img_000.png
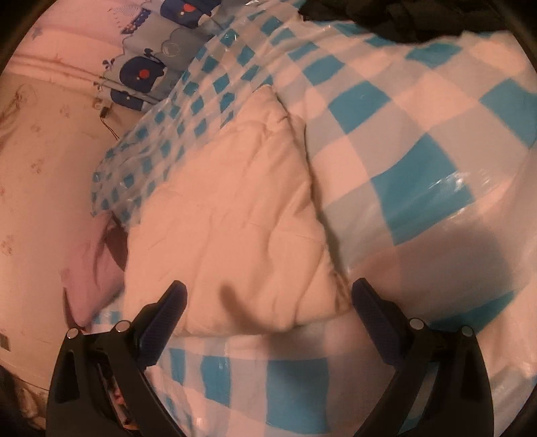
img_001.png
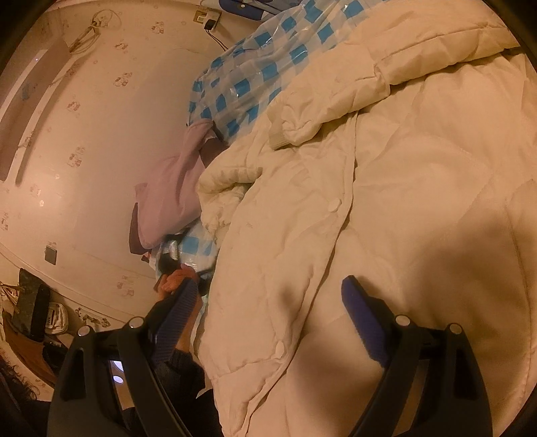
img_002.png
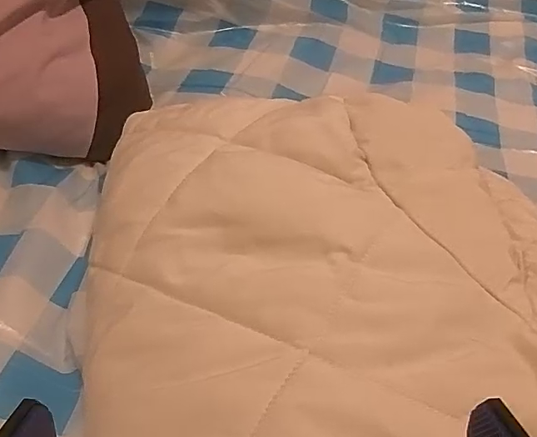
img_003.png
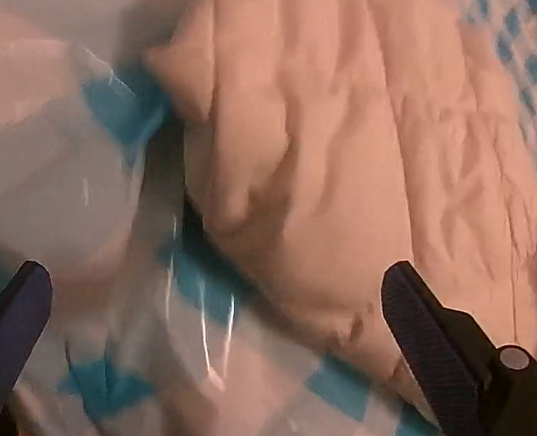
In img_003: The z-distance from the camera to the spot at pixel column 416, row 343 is 10 centimetres.
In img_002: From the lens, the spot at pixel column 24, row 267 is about 37 centimetres away.
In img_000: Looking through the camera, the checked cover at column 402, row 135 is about 12 centimetres away.
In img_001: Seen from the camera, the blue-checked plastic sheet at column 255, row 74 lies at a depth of 53 centimetres.
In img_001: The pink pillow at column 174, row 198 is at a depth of 60 centimetres.
